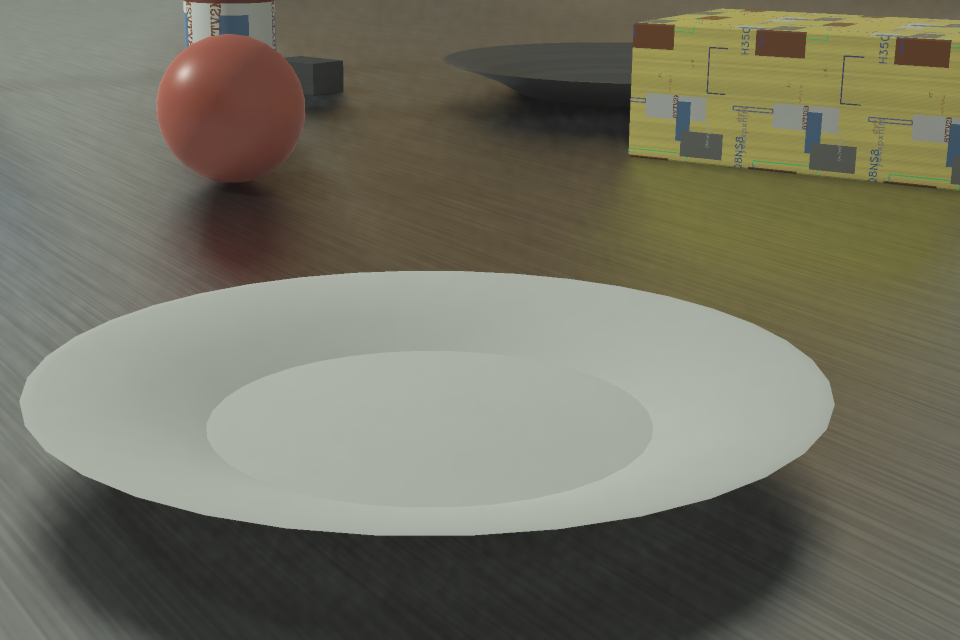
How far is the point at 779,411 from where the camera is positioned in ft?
1.083

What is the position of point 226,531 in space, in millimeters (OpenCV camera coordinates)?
(-53, 44, 298)

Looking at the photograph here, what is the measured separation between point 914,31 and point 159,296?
1.316 feet

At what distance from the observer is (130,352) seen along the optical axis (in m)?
0.370

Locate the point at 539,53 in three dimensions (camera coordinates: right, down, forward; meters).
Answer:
(0.044, -0.199, 1.071)

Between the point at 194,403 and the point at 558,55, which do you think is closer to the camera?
the point at 194,403

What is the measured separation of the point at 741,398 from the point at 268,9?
561 millimetres

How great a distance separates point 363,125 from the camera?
829 mm

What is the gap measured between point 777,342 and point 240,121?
1.056ft

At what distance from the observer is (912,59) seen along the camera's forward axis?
2.149 ft

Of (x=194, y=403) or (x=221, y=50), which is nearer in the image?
(x=194, y=403)

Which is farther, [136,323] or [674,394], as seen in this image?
[136,323]

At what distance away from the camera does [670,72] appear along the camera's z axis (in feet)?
2.346

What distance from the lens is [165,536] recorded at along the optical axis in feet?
0.970

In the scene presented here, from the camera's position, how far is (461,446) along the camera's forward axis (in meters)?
0.335

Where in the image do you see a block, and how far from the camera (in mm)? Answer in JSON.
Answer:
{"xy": [318, 74], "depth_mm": 948}

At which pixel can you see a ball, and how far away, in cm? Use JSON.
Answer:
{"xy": [230, 108], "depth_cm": 62.0}

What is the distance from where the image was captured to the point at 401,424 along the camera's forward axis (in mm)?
348

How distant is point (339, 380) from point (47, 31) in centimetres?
110.1
